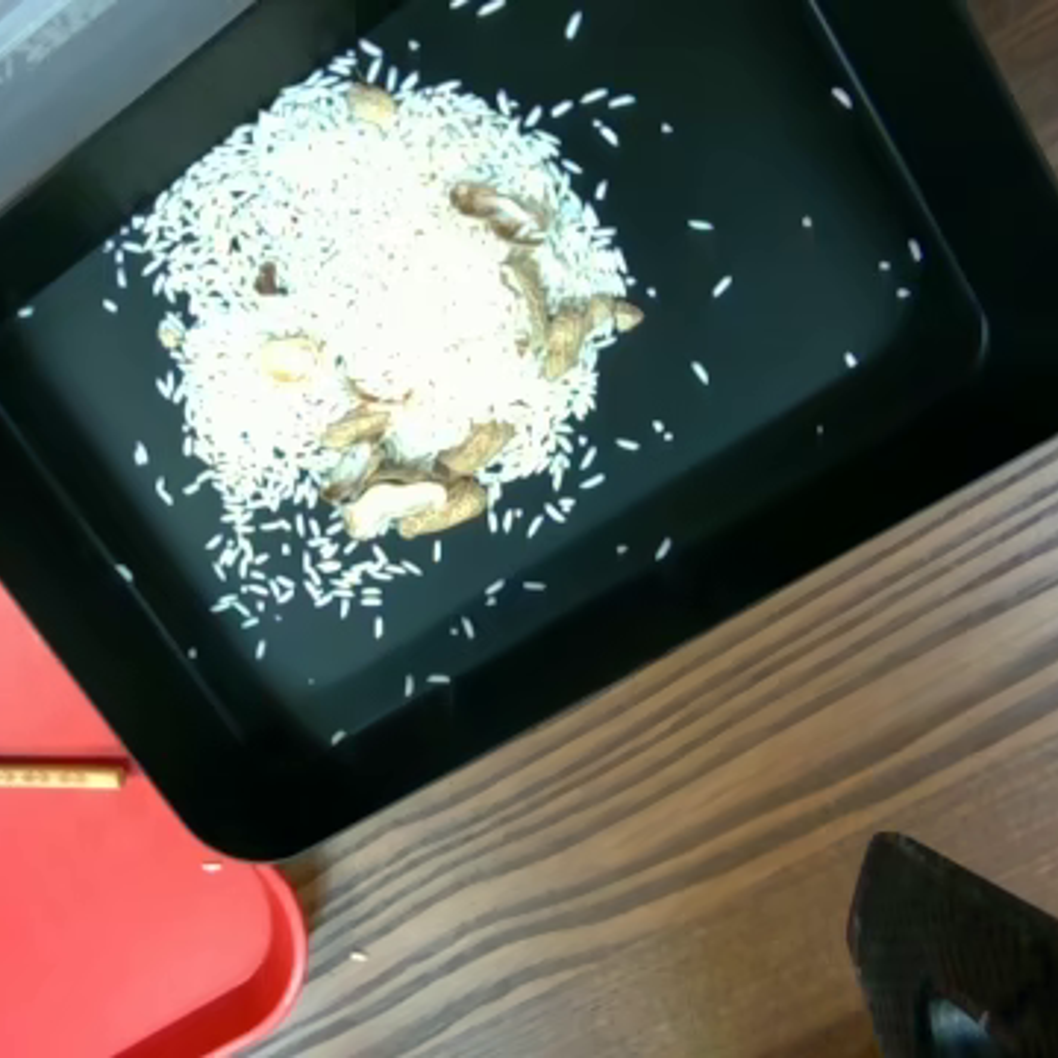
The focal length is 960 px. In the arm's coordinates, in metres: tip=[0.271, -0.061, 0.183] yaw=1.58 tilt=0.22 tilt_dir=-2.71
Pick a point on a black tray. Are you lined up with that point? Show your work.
Black tray: pixel (818, 445)
Going straight down, the gripper lands at: (455, 500)
Offset right in the picture ≈ 0.100 m
Offset up in the picture ≈ 0.017 m
Picture right, in the arm's axes = (cos(yaw), sin(yaw)) = (cos(1.58), sin(1.58)) = (-0.009, 1.000)
Picture up, in the arm's axes = (-sin(yaw), cos(yaw)) = (-1.000, -0.009)
Move = offset right × picture right + offset up × picture up = 0.100 × (-0.009, 1.000) + 0.017 × (-1.000, -0.009) = (-0.018, 0.100) m
New position = tip + move = (0.271, -0.061) + (-0.018, 0.100) = (0.253, 0.039) m
Length of the move = √((-0.018)² + 0.100²) = 0.102 m
Lined up (within 0.02 m)? 0.102 ≥ 0.02, so no
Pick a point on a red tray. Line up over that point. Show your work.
Red tray: pixel (124, 950)
Going straight down, the gripper lands at: (455, 500)
Offset right in the picture ≈ -0.115 m
Offset up in the picture ≈ -0.167 m
Picture right, in the arm's axes = (cos(yaw), sin(yaw)) = (cos(1.58), sin(1.58)) = (-0.009, 1.000)
Picture up, in the arm's axes = (-sin(yaw), cos(yaw)) = (-1.000, -0.009)
Move = offset right × picture right + offset up × picture up = -0.115 × (-0.009, 1.000) + (-0.167) × (-1.000, -0.009) = (0.168, -0.113) m
New position = tip + move = (0.271, -0.061) + (0.168, -0.113) = (0.439, -0.174) m
Length of the move = √(0.168² + (-0.113)²) = 0.202 m
Lined up already (within 0.02 m)? 0.202 ≥ 0.02, so no
